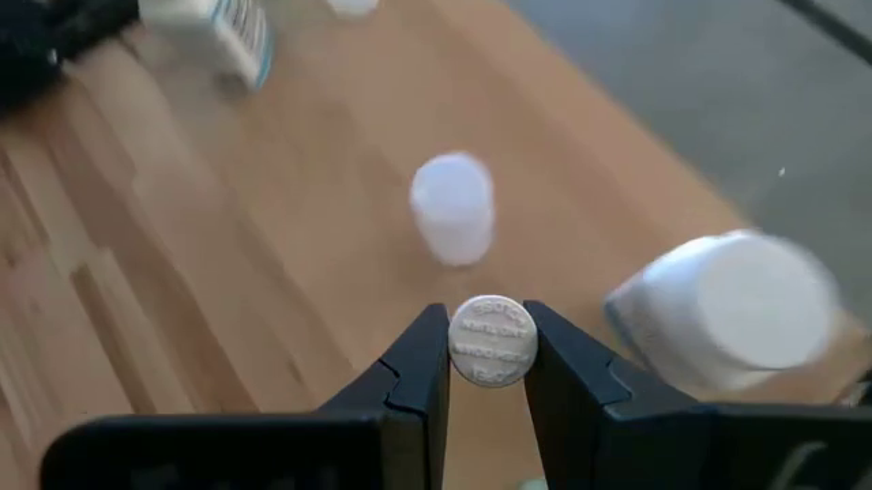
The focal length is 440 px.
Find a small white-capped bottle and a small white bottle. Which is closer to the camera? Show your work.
Small white-capped bottle: at (492, 339), depth ≈ 9.1 cm
Small white bottle: at (453, 204), depth ≈ 16.9 cm
Depths: 9.1 < 16.9
Closer: small white-capped bottle
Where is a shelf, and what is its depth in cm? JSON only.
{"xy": [341, 177], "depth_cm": 24.3}
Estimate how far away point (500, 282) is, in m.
0.220
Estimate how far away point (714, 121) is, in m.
1.284
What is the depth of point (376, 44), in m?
0.265
